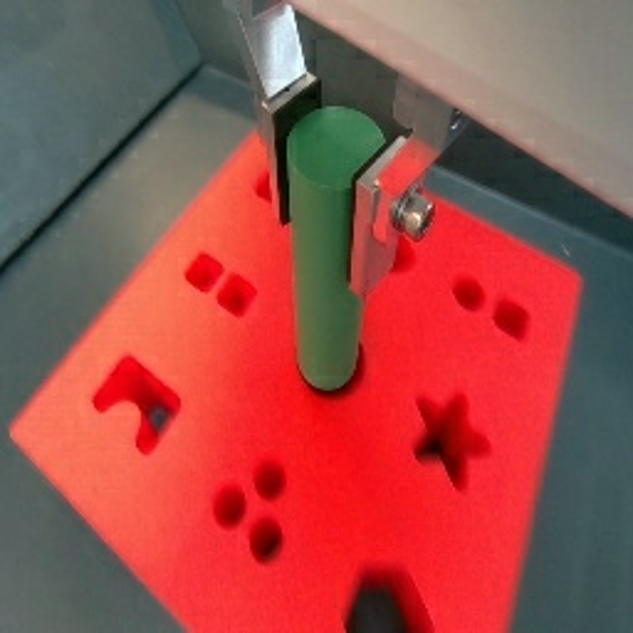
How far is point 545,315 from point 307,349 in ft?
0.46

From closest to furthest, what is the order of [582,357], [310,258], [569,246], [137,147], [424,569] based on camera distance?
1. [310,258]
2. [424,569]
3. [582,357]
4. [569,246]
5. [137,147]

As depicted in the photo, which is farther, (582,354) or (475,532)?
(582,354)

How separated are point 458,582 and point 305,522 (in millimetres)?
66

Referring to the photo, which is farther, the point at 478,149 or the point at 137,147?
the point at 137,147

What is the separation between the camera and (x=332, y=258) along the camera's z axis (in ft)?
0.43

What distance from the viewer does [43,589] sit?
20.3 centimetres

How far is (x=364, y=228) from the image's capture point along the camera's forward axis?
0.11 metres

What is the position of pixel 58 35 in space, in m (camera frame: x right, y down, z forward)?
(-0.214, -0.180, 0.326)

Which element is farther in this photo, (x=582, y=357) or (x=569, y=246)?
(x=569, y=246)

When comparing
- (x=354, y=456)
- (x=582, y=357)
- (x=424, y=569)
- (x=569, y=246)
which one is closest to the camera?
(x=424, y=569)

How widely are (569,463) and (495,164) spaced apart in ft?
0.59

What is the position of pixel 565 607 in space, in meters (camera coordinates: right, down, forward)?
(0.133, 0.114, 0.200)

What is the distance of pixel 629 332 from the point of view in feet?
0.88

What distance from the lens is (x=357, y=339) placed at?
0.17 m

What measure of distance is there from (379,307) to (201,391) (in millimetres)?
103

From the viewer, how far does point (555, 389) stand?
19.7cm

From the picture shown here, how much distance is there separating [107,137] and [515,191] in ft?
1.16

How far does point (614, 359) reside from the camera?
26.0 centimetres

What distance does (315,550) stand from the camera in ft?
0.54

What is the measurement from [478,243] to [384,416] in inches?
4.32

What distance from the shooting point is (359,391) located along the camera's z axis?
0.20 metres

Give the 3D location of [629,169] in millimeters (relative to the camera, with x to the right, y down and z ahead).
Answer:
(49, -17, 59)
